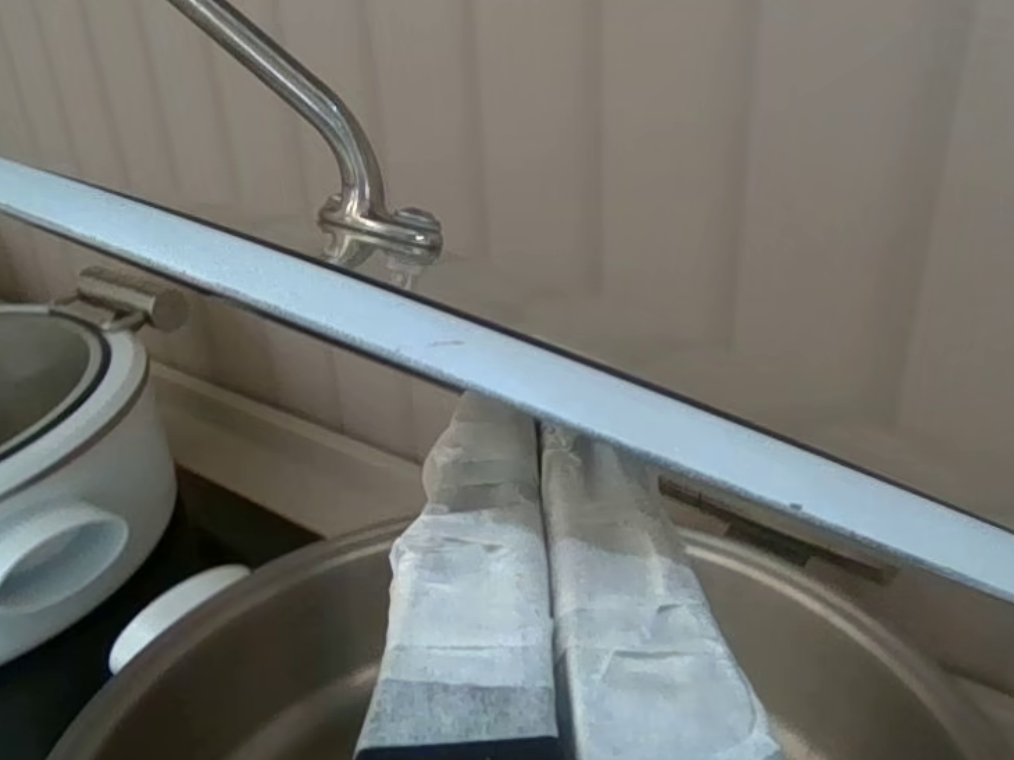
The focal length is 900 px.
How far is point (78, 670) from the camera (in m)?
0.523
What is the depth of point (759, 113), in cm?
37.3
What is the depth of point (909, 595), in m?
0.431
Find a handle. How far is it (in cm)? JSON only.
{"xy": [46, 553], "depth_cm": 49.0}
